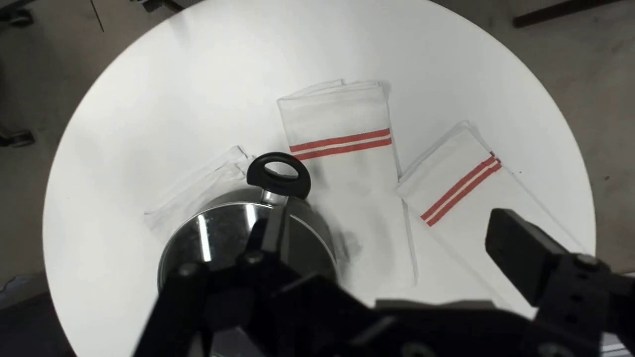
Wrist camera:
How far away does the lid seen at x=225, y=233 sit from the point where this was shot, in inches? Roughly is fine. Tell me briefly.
The estimated depth of the lid seen at x=225, y=233 from the camera is 18 in.
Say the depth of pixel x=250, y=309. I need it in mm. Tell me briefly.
Seen from the camera, pixel x=250, y=309 lies at a depth of 113 mm.
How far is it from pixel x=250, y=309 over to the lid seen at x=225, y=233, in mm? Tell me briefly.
The direct distance between pixel x=250, y=309 and the lid seen at x=225, y=233 works out to 363 mm.
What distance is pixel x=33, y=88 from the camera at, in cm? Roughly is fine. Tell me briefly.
Along the camera's viewing axis, pixel x=33, y=88 is 135 cm out.
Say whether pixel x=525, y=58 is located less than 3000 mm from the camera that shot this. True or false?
True.
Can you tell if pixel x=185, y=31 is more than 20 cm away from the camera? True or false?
True.
